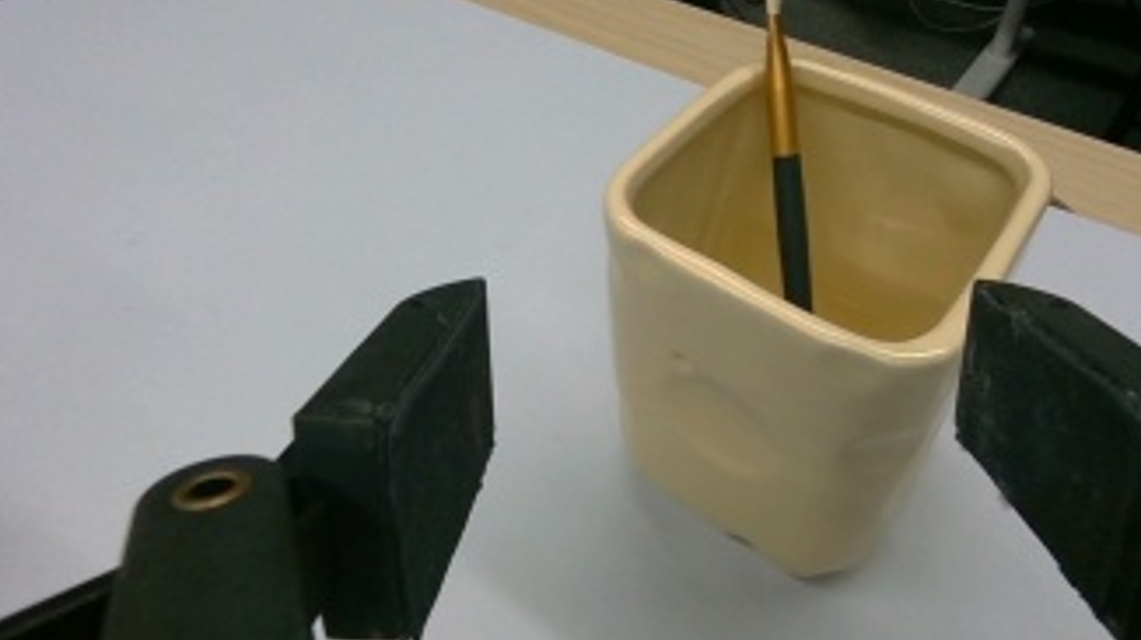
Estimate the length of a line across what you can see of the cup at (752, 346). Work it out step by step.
Physical size ≈ 12.5 cm
Edges: (679, 498), (882, 83)
Apparent size = √((882 - 679)² + (498 - 83)²) = 462 px
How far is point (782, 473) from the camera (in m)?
0.176
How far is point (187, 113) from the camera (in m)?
0.372
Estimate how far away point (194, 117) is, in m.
0.371
